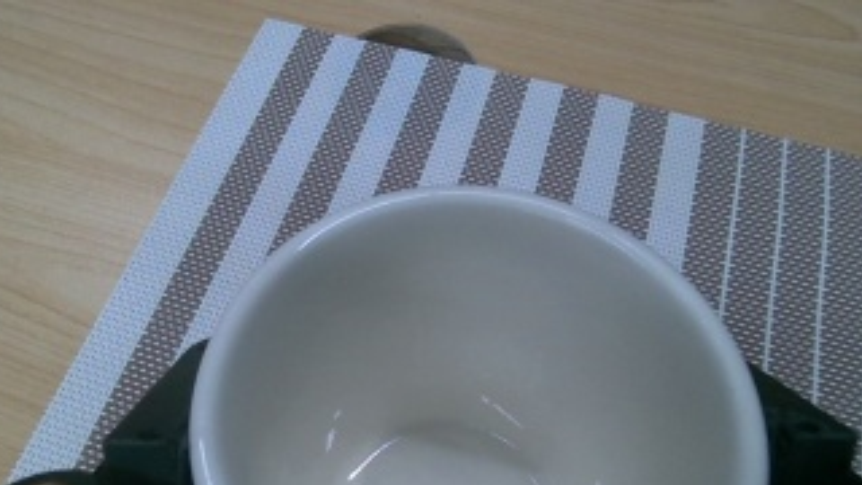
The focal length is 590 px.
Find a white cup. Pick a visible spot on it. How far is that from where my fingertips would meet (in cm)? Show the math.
Where the fingertips would meet: pixel (446, 357), depth ~ 11.2 cm
White cup: pixel (478, 437), depth ~ 11.0 cm
Ahead = object depth - fingertip depth = 11.0 - 11.2 = -0.2 cm
Right of the fingertips ~ 0.6 cm
Down from the fingertips ~ 1.5 cm
Total distance = sqrt(ahead**2 + right**2 + down**2) = sqrt((-0.2)**2 + 0.6**2 + 1.5**2) = 1.6 cm
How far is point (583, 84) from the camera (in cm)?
19.0
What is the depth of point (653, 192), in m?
0.174
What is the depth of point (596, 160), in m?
0.179
